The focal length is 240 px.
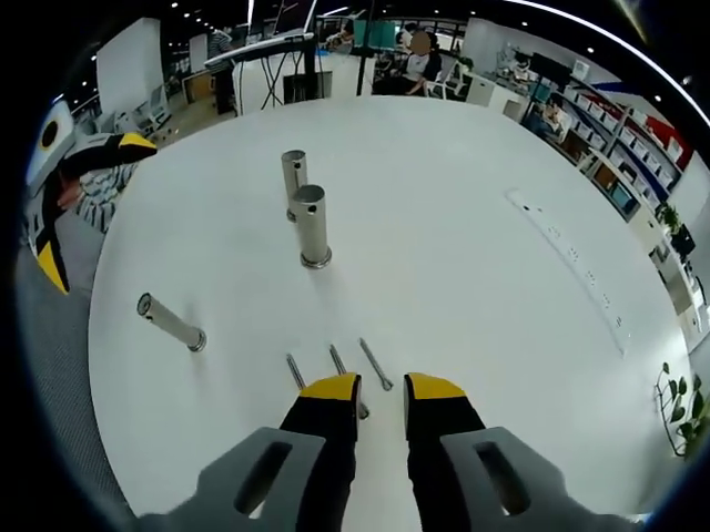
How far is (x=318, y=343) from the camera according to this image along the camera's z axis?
14.9 cm

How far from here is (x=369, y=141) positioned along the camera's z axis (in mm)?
314

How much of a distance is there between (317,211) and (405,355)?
109mm

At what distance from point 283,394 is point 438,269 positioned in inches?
6.00

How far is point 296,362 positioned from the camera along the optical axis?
0.139 meters

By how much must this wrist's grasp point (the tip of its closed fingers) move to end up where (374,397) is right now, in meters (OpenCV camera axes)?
(-0.001, 0.017, 0.007)

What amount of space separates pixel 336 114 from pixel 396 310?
0.395 m

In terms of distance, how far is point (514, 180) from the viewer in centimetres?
31.6

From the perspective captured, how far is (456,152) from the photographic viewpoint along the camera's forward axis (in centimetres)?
33.4

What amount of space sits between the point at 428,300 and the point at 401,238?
63mm

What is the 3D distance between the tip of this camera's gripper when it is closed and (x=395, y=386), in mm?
22

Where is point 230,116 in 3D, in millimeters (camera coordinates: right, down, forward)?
(-1803, -2005, 2157)

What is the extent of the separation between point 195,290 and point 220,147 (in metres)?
0.271

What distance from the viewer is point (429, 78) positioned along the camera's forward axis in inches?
61.94

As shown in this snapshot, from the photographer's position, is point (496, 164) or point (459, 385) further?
point (496, 164)

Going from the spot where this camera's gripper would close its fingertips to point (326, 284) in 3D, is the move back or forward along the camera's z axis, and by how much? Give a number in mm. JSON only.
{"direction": "forward", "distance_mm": 49}

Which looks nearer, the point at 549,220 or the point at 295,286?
the point at 295,286

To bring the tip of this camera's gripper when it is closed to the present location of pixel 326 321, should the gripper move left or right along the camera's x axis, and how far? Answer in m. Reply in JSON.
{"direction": "left", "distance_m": 0.033}

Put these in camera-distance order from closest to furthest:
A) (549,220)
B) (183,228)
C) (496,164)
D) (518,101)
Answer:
(183,228) < (549,220) < (496,164) < (518,101)

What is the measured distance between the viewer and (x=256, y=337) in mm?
144

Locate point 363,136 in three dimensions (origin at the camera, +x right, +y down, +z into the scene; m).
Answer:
(-0.009, -0.208, 0.321)

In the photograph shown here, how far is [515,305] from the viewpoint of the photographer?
0.181 m

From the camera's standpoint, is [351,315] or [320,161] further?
[320,161]

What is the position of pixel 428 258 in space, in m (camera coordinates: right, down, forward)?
(0.051, -0.011, 0.198)

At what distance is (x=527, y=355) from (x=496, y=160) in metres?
0.350

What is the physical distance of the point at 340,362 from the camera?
142 millimetres

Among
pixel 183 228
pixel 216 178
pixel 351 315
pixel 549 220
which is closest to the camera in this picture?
pixel 351 315
